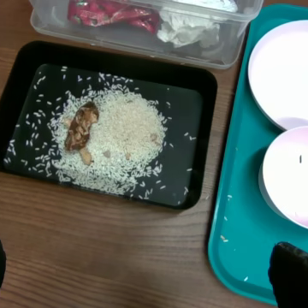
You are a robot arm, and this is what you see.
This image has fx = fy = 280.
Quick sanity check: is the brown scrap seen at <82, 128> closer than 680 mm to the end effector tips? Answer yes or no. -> yes
